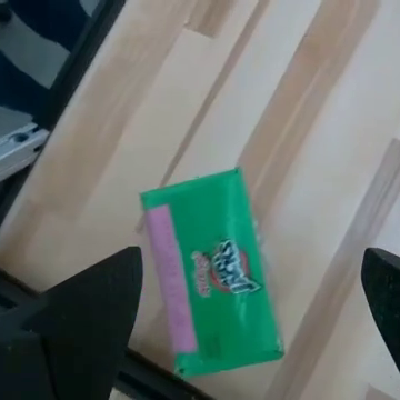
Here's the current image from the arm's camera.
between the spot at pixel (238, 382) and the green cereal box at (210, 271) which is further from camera The spot at pixel (238, 382).
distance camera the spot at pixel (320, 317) 23.3 cm.
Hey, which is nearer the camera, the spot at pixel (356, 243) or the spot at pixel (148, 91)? The spot at pixel (356, 243).
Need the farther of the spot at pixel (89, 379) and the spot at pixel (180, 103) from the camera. The spot at pixel (180, 103).
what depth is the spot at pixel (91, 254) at 26.7 cm.
